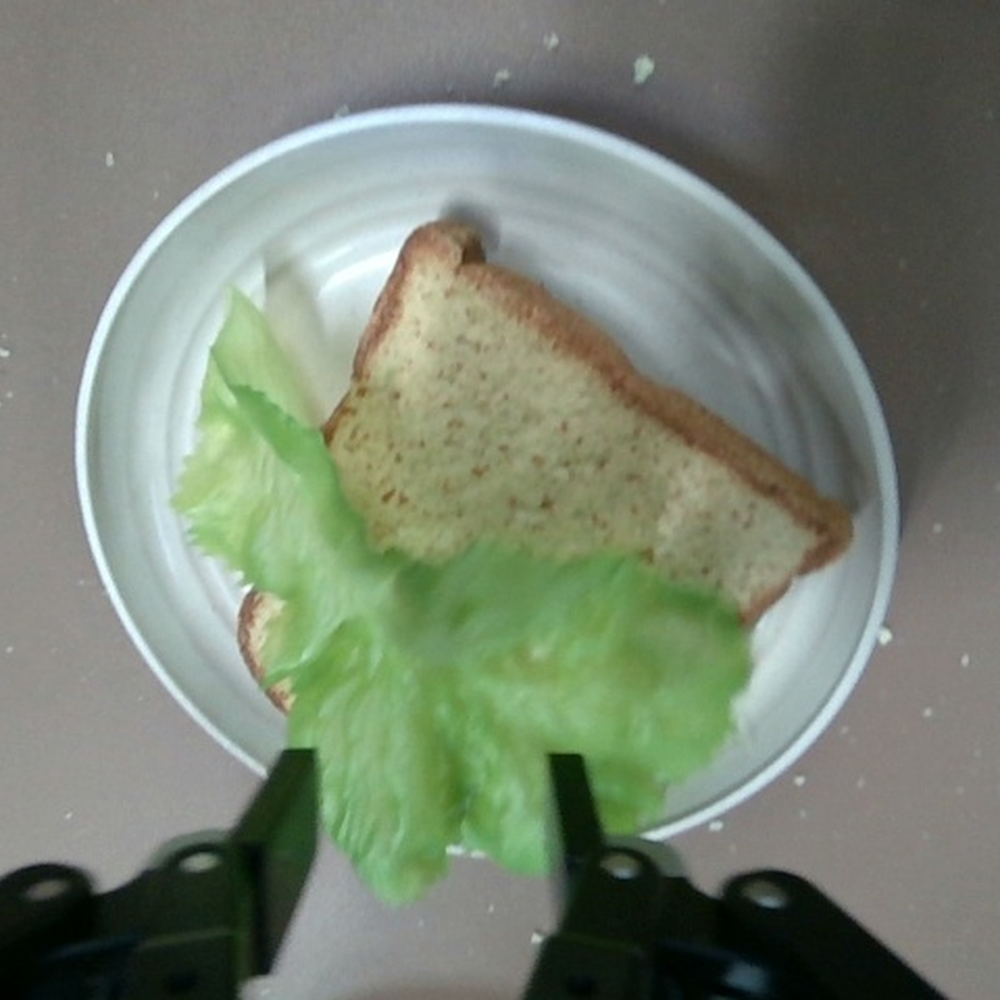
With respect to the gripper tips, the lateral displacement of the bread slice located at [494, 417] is 12 mm to the right.
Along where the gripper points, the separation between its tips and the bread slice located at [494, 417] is 28 mm.
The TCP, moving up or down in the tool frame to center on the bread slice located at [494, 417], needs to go 76 mm up.
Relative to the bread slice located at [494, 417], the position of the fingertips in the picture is lower.
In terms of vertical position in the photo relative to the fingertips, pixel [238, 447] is further up.
